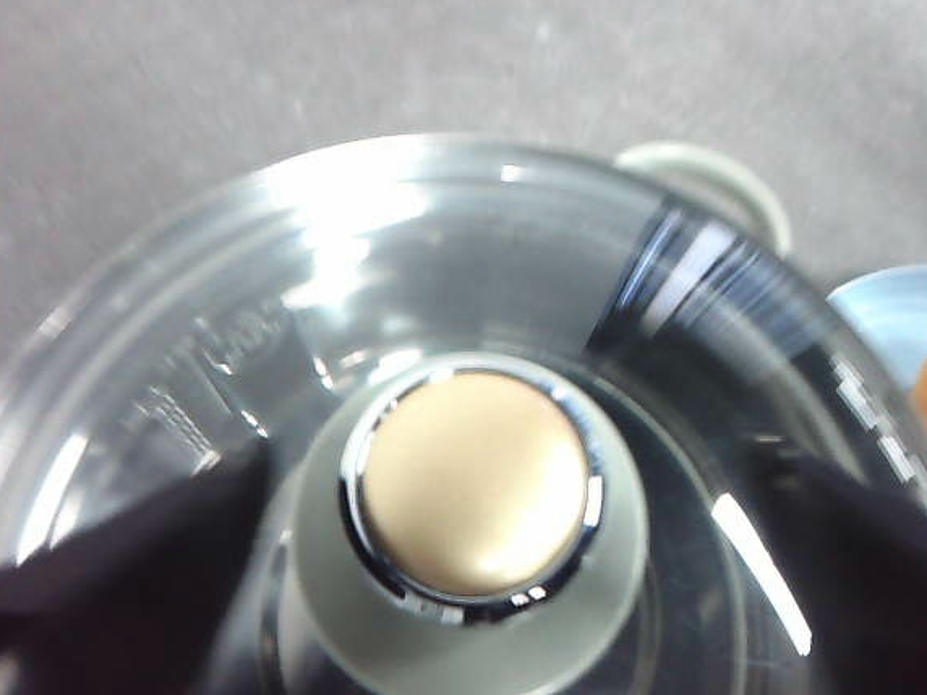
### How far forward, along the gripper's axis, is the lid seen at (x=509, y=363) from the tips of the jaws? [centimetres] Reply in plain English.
Along the gripper's pointing direction, the lid seen at (x=509, y=363) lies ahead of the fingertips by 1.4 centimetres.

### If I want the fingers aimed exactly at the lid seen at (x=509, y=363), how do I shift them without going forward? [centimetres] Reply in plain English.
Aiming the tool tip at the lid seen at (x=509, y=363) without moving forward requires 0.1 centimetres left and 1.2 centimetres up.

